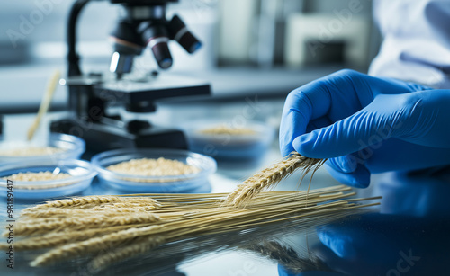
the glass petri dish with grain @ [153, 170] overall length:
10.0 cm
